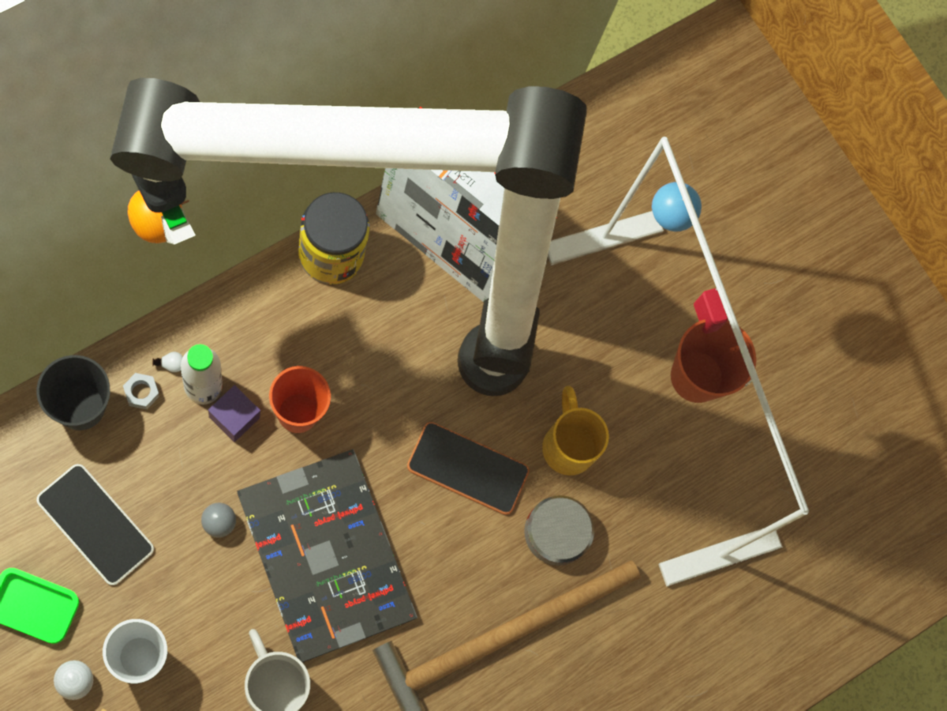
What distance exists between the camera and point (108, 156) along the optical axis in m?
2.20

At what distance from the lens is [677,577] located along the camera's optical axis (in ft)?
7.28

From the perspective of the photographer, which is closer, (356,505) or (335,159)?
(335,159)

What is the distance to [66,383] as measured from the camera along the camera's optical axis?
2.18 metres

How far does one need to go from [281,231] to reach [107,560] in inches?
36.43

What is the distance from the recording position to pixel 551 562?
219.8 centimetres

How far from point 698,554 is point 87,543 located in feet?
2.51

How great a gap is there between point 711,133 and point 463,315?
17.07 inches

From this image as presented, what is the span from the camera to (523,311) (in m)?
1.96

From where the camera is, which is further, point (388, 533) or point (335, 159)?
point (388, 533)

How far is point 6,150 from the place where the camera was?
2.01 meters

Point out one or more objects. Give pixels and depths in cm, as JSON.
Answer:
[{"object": "tray", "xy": [35, 606], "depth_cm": 212.2}]

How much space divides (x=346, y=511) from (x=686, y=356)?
18.48 inches

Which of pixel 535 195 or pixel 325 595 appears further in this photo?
pixel 325 595

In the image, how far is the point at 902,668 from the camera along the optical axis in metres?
3.18

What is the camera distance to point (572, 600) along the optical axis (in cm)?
218.2

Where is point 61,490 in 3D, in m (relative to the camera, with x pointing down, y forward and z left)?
(0.167, 2.155, 0.507)

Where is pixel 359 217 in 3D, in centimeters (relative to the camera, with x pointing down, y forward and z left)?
(-17.0, 215.8, 14.1)
